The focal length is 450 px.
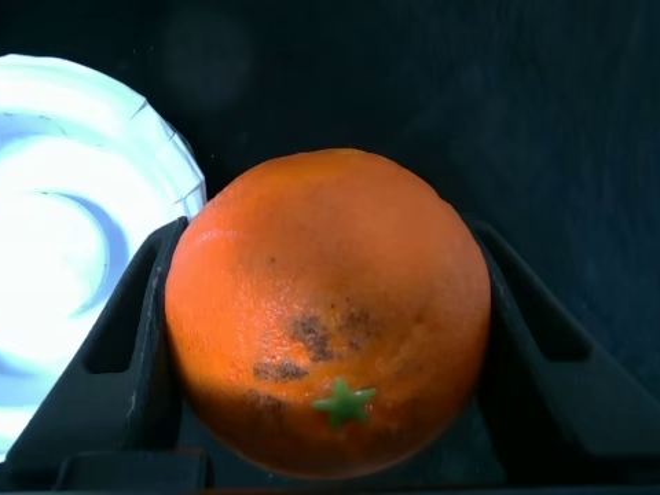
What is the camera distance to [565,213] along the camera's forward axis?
22.2 centimetres

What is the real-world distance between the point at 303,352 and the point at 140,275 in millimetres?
43

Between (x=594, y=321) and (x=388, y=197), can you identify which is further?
(x=594, y=321)

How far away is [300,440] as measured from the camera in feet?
0.248

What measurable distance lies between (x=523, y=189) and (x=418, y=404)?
0.159m

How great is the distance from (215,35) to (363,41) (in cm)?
5.8

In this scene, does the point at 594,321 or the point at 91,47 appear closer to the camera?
the point at 91,47

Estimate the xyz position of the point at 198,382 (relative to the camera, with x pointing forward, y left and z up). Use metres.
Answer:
(0.081, 0.025, -0.025)

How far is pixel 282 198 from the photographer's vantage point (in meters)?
0.083

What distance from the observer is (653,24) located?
9.59 inches

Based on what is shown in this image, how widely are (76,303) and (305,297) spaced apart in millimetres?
66

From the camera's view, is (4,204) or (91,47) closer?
(4,204)

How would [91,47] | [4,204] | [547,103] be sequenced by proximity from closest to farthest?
1. [4,204]
2. [91,47]
3. [547,103]

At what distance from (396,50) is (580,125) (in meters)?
0.105

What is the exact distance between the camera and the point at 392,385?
0.075 meters

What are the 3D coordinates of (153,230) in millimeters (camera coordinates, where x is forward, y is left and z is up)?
(110, 46, 4)

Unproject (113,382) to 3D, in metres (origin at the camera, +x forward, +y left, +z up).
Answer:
(0.071, 0.037, -0.023)

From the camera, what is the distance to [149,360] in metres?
0.076

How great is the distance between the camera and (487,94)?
20.0 cm

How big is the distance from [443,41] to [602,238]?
126 mm

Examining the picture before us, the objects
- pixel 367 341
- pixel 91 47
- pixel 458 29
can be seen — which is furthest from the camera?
pixel 458 29

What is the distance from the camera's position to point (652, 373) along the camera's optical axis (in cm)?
25.1

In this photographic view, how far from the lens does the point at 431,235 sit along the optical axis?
0.084 m
